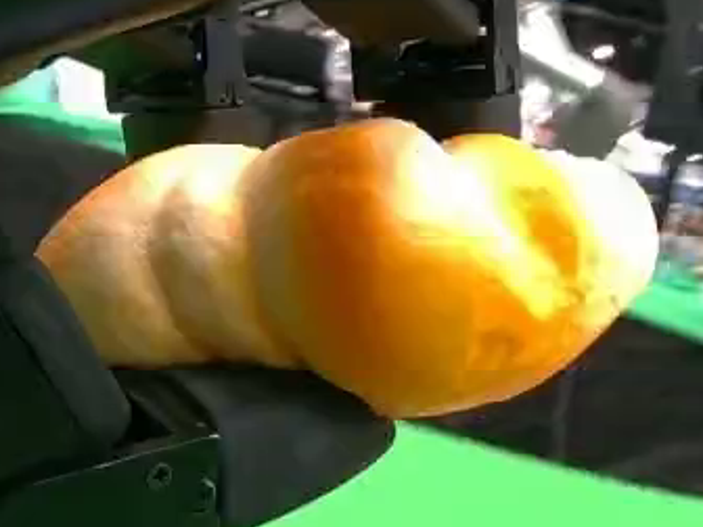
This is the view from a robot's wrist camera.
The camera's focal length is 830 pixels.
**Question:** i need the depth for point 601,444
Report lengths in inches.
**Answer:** 35.1 in

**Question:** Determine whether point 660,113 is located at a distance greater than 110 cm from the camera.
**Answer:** yes

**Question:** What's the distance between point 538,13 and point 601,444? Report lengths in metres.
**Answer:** 1.186 m

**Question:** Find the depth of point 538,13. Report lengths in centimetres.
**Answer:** 179.1 cm

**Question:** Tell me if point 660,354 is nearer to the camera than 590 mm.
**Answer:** no

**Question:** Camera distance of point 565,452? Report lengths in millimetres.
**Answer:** 887 mm

